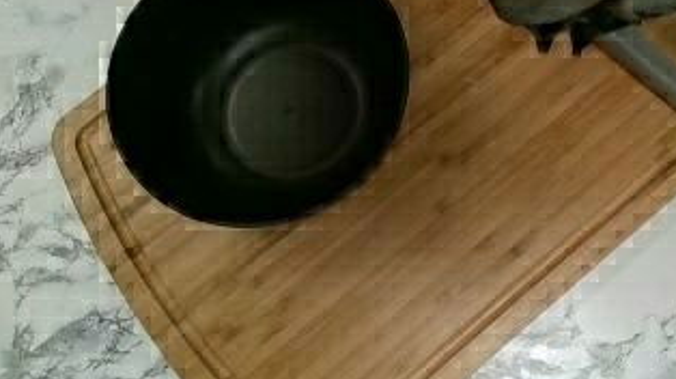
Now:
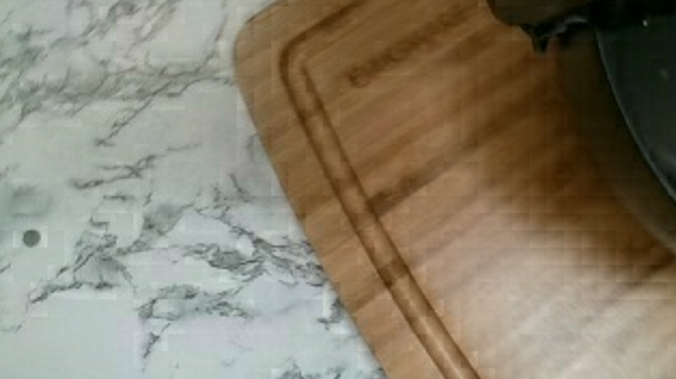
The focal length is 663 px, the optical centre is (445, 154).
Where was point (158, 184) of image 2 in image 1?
[25, 213]
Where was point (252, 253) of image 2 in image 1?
[73, 247]
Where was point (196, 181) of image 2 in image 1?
[44, 211]
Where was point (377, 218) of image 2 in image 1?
[126, 222]
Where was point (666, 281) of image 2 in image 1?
[285, 242]
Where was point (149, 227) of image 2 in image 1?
[21, 237]
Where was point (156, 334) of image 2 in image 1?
[24, 295]
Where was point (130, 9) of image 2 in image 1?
[11, 120]
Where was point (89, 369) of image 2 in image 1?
out of view
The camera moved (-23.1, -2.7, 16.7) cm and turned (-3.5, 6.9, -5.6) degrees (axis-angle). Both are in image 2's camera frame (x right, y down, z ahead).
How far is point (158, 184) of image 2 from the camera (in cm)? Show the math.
In image 1: (25, 213)
Lens distortion: small
Corrected for the turn = (25, 213) rotated by (3.5, -6.9, 5.6) degrees = (-98, 127)
Shift in x = -98 - 158 = -256 px
Pixels from centre = -98 - 445 = -543 px
Depth = (focal length * move right - pixels from centre * move ahead) / shift = (663 * (-23.1) - (-543) * 16.7) / (-256) = (-15315.3 - (-9068.1)) / (-256) = -6247.2 / (-256) = 24.4 cm
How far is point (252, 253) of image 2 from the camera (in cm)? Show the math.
In image 1: (73, 247)
Lens distortion: small
Corrected for the turn = (73, 247) rotated by (3.5, -6.9, 5.6) degrees = (-44, 168)
Shift in x = -44 - 252 = -296 px
Pixels from centre = -44 - 445 = -489 px
Depth = (focal length * move right - pixels from centre * move ahead) / shift = (663 * (-23.1) - (-489) * 16.7) / (-296) = (-15315.3 - (-8166.3)) / (-296) = -7149 / (-296) = 24.2 cm
